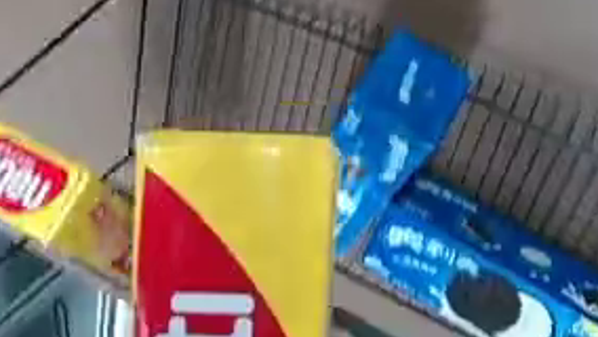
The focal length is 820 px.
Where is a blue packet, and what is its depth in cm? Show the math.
Location: (403, 104)
Edges: (340, 120), (416, 170)
Size in the image = √((416 − 340)² + (170 − 120)²) = 91 px
Physical size ≈ 5.1 cm
Depth = focal length × physical size ÷ size in the image = 820 × 5.1 ÷ 91 = 46.0 cm
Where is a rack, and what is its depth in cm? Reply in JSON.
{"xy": [241, 51], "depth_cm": 62.9}
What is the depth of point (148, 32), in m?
0.664
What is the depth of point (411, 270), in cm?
55.8
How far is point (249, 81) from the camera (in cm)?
63.7
